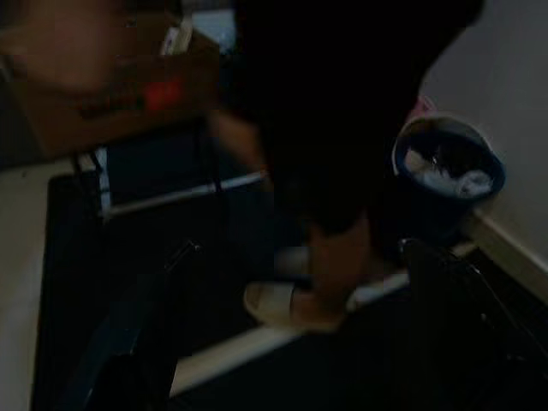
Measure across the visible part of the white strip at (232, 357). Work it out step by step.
Real size ≈ 6.8 cm
Edge pixels: (225, 342), (237, 367)
Size in the image = √((237 − 225)² + (367 − 342)²) = 28 px
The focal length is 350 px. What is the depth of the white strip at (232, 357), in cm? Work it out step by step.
Distance = focal length × real size ÷ size in the image = 350 × 6.8 ÷ 28 = 85.0 cm
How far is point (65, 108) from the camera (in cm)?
72.7
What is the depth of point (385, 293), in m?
0.989
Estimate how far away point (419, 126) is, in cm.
105.3
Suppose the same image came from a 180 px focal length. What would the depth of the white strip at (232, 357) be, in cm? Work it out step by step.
Distance = focal length × real size ÷ size in the image = 180 × 6.8 ÷ 28 = 43.7 cm
